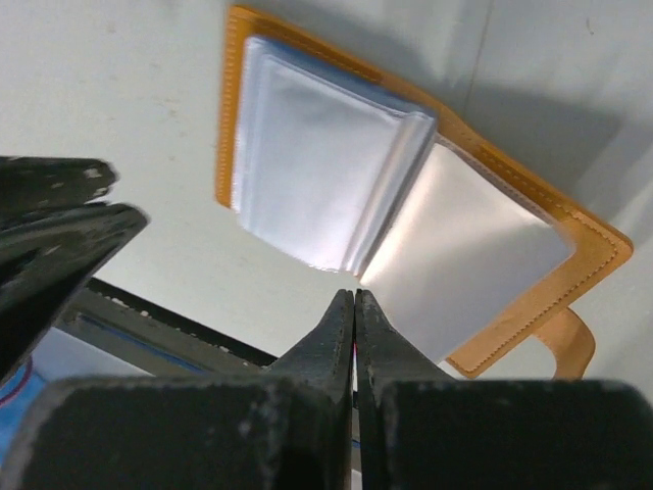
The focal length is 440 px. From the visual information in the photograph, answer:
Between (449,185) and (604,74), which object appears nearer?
(604,74)

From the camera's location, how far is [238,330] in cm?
32.5

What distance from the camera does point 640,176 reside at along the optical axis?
0.442 feet

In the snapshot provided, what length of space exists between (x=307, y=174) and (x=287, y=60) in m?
0.04

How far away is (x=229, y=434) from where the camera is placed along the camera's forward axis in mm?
33

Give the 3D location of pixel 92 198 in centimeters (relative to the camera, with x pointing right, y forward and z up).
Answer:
(-8.9, 17.3, 1.8)

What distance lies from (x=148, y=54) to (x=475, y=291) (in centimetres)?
16.7

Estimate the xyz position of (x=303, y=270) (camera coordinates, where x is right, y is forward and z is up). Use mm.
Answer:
(-12, 244, -14)

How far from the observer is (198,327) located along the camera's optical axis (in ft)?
1.15

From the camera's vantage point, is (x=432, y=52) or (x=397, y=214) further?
(x=397, y=214)

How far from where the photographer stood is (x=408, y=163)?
15.9cm

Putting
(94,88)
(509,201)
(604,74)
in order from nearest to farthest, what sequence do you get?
(604,74) → (509,201) → (94,88)

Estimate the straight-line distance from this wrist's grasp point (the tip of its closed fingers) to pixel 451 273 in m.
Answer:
0.05

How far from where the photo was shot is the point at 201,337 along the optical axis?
0.36 m

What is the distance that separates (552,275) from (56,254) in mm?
170

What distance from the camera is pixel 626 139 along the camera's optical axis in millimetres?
130

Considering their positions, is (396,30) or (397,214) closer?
(396,30)

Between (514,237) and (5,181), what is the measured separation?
17.0cm

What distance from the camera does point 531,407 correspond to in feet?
0.11

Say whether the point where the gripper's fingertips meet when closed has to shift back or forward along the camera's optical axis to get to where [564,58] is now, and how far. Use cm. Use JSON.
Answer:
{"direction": "back", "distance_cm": 2.6}

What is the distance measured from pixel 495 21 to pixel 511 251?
74mm

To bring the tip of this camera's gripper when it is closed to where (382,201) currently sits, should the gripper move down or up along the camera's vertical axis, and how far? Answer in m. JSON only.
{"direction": "up", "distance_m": 0.035}

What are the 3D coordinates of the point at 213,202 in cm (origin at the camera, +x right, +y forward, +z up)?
(-5.9, 23.8, 2.3)

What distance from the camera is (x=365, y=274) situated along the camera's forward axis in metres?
0.21

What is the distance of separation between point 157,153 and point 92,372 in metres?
0.42

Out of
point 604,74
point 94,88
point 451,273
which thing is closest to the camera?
point 604,74

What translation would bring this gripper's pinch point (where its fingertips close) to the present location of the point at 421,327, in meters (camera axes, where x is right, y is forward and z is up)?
(0.033, 0.045, -0.019)
